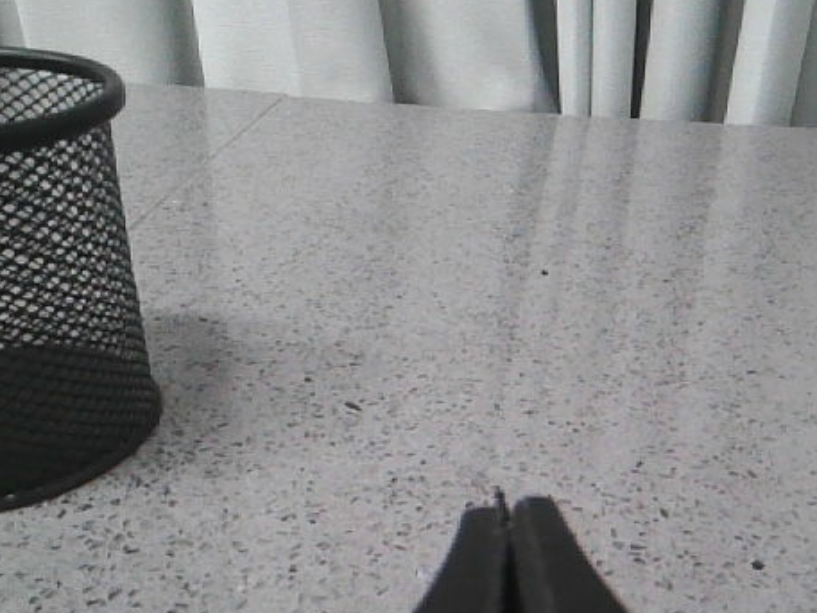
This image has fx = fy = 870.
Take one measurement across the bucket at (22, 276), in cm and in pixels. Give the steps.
Physical span ≈ 12.2 cm
Opposite edges: (46, 51), (46, 499)
Apparent span = 499 - 51 = 448 px
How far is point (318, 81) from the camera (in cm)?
60.0
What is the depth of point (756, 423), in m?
0.27
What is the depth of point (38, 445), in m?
0.22
